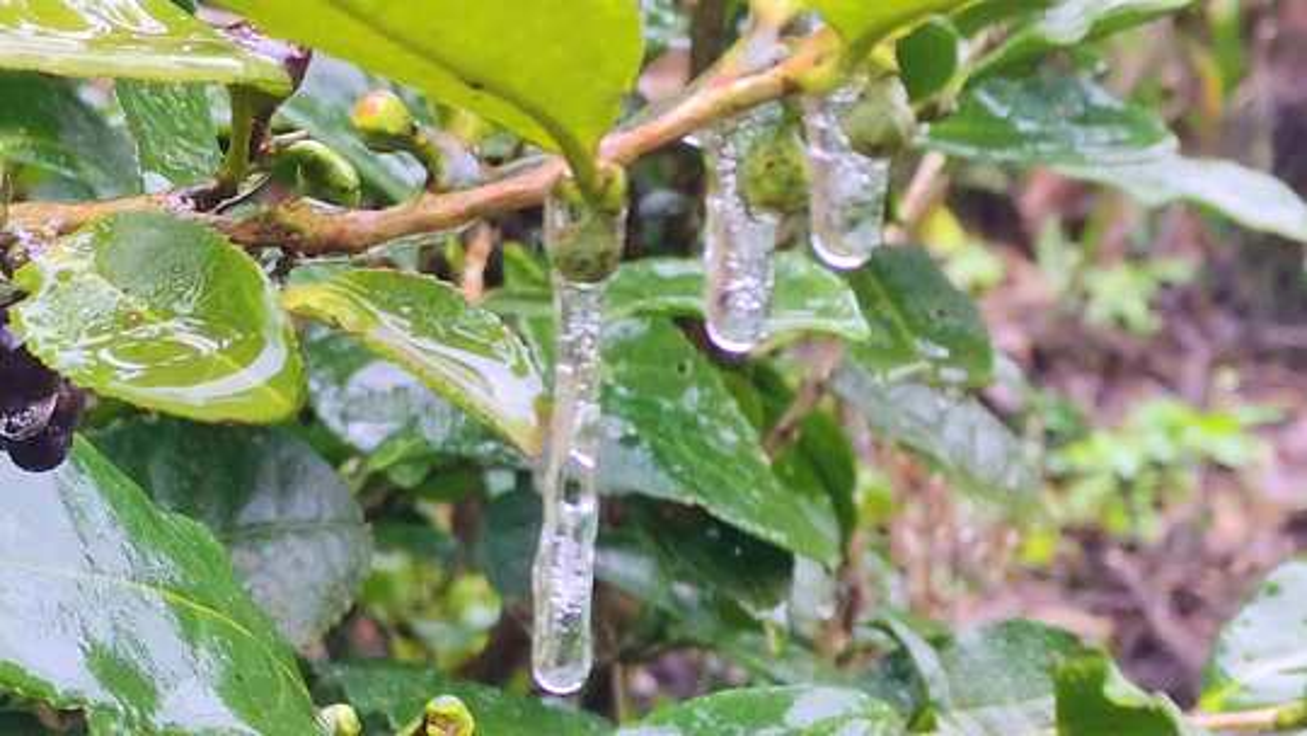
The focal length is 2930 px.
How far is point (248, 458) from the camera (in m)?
0.490
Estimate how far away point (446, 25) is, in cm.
35.4
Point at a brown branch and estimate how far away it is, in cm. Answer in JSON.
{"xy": [453, 207], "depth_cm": 38.8}
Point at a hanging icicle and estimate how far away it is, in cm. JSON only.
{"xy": [572, 439], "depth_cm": 41.9}
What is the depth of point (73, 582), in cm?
37.5
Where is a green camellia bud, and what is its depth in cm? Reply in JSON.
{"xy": [775, 170], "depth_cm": 42.7}
